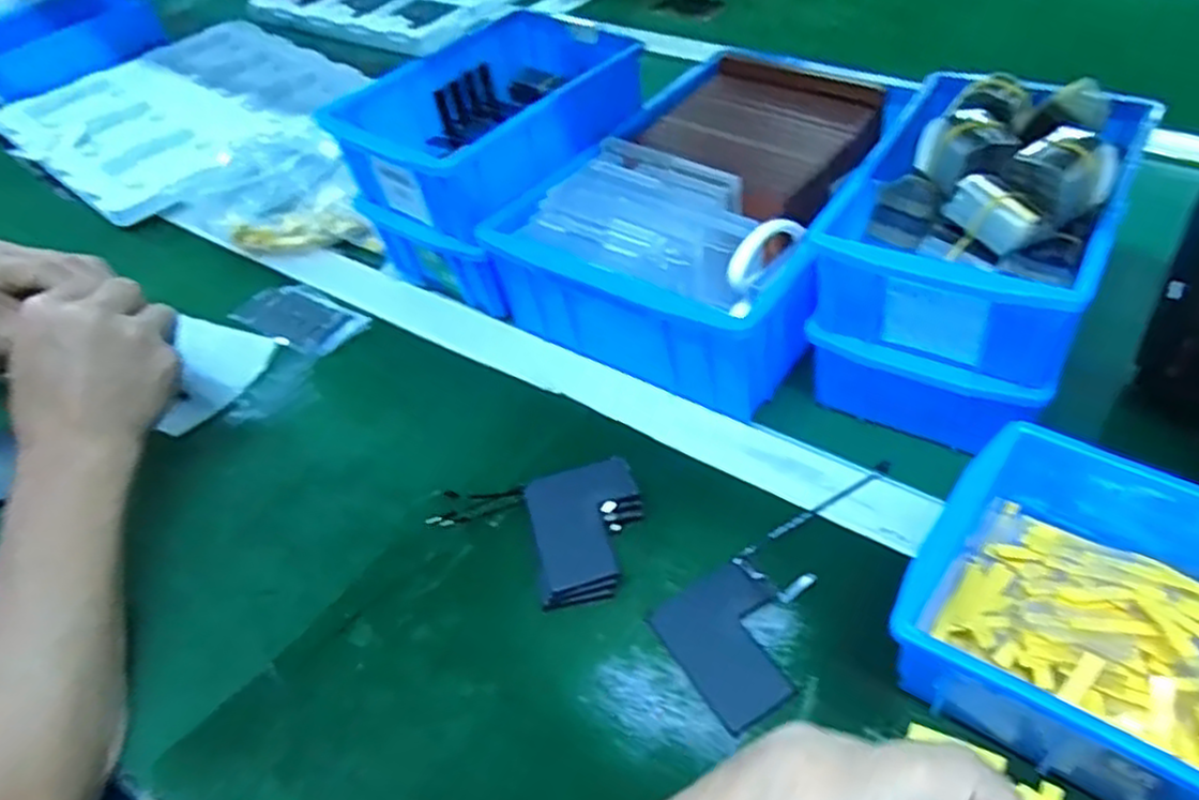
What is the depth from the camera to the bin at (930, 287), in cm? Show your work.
Opposite edges: (1117, 93), (1019, 389)
Physical size parallel to the image plane ≈ 16.9 cm
Size in pixels = √((1117 - 1019)² + (389 - 93)²) = 312 px
Focal length ≈ 770 px
Depth = focal length × physical size / size in pixels = 770 × 16.9 / 312 = 41.7 cm
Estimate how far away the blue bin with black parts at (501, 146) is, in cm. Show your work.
Opposite edges: (361, 194), (629, 37)
Physical size parallel to the image plane ≈ 22.0 cm
Size in pixels = √((629 - 361)² + (194 - 37)²) = 311 px
Depth = focal length × physical size / size in pixels = 770 × 22.0 / 311 = 54.5 cm
